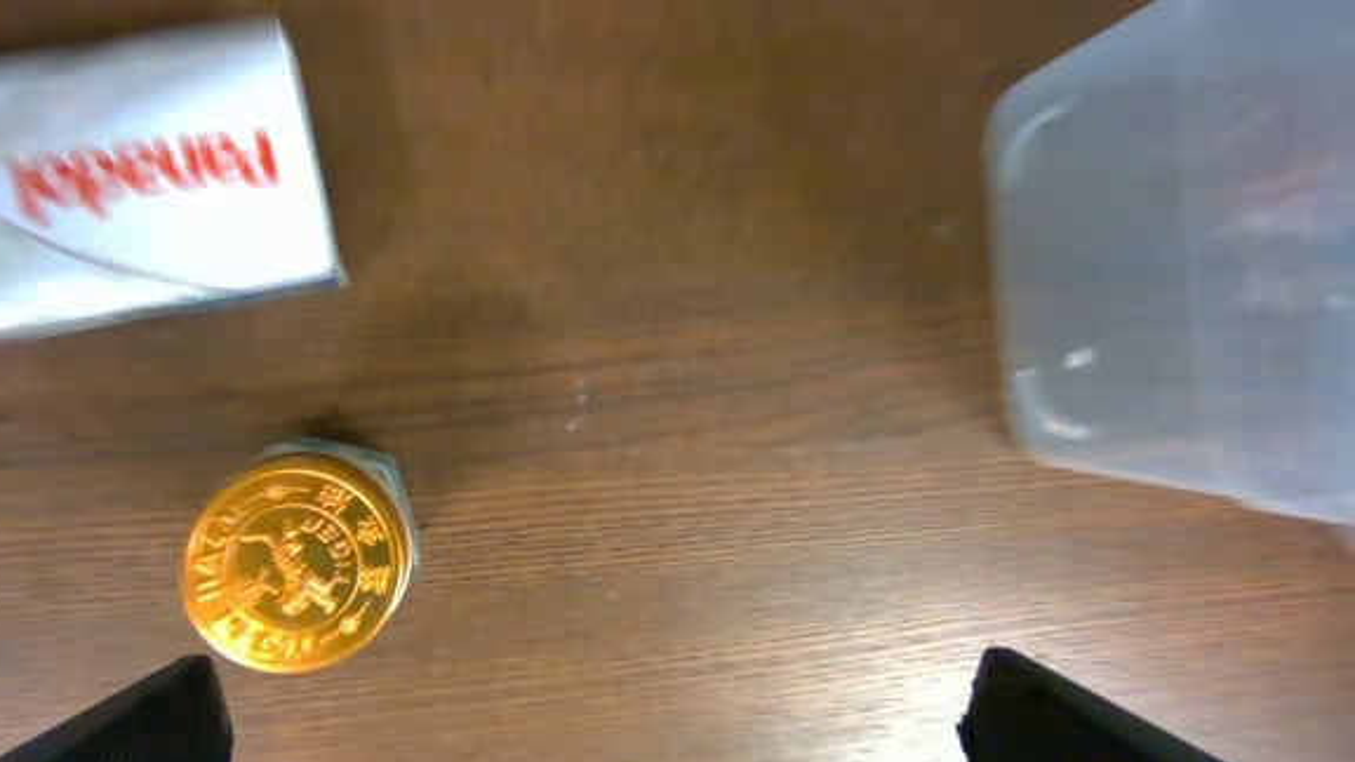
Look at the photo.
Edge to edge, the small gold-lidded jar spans 4.1 centimeters.
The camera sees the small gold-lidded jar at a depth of 13.7 centimeters.
